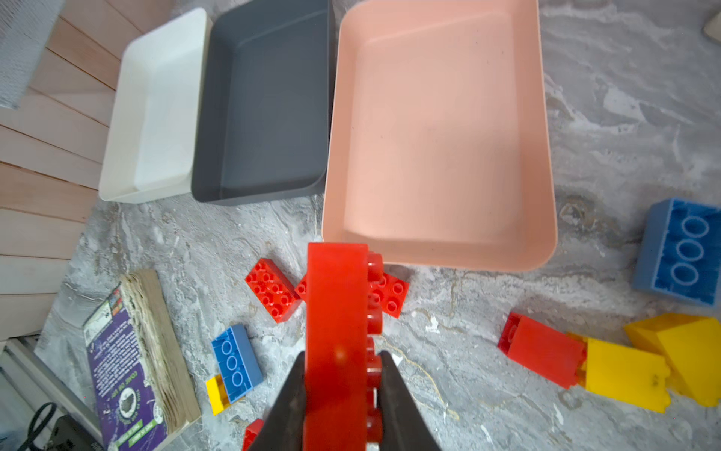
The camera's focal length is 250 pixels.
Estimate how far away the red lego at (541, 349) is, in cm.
16.8
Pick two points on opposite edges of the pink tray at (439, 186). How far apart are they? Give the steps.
Real span ≈ 18.7 cm
Edge pixels: (331, 135), (547, 135)
Apparent span = 547 − 331 = 216 px
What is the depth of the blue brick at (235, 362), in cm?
26.4
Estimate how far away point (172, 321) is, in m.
0.332
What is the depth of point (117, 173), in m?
0.398
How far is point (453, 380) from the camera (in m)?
0.218
